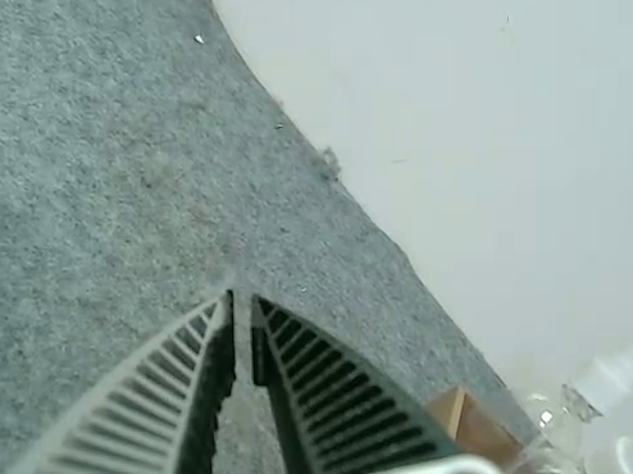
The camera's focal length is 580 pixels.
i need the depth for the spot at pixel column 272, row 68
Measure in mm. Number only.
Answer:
554
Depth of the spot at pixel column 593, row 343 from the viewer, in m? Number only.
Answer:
0.450
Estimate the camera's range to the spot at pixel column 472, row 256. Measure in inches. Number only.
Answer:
19.2
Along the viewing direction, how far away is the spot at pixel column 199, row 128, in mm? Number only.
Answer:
372
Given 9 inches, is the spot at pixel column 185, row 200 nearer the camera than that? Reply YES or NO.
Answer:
NO
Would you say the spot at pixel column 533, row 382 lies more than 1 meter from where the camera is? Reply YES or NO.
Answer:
NO
